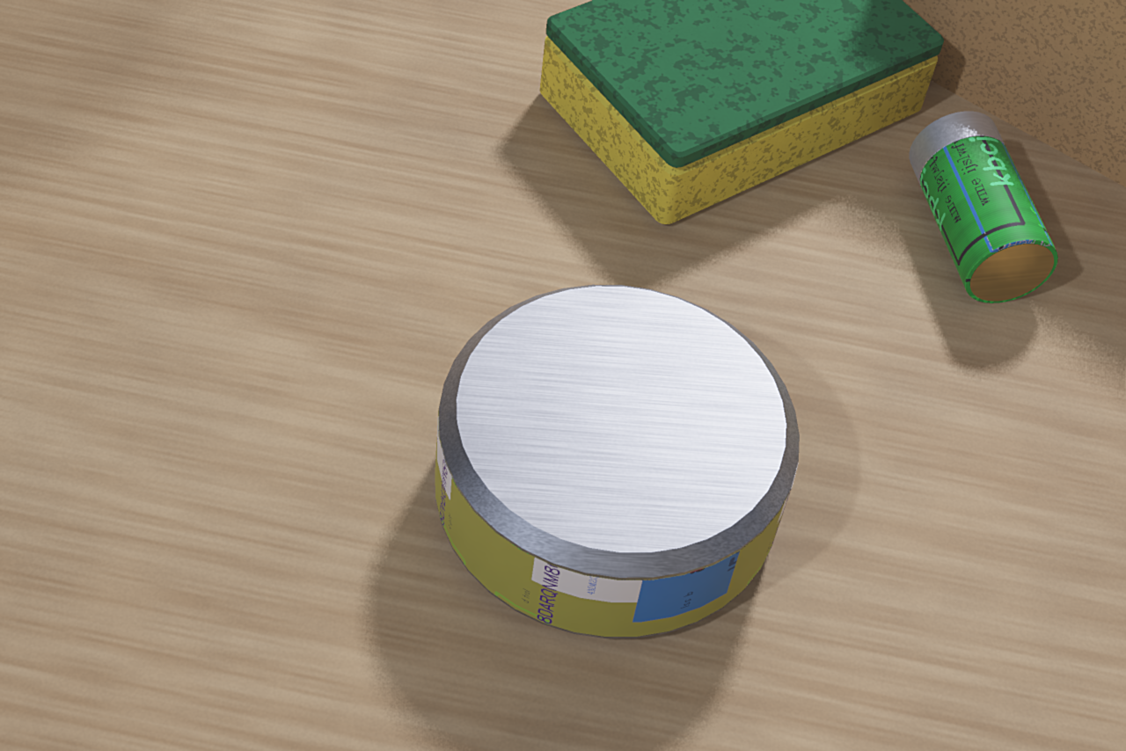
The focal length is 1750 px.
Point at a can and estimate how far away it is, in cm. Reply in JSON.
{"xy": [613, 460], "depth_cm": 39.7}
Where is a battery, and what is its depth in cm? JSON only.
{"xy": [982, 207], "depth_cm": 47.3}
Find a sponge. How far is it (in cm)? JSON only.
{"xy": [730, 87], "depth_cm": 48.5}
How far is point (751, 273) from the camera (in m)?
0.483
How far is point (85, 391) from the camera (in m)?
0.439
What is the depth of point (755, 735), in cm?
39.6
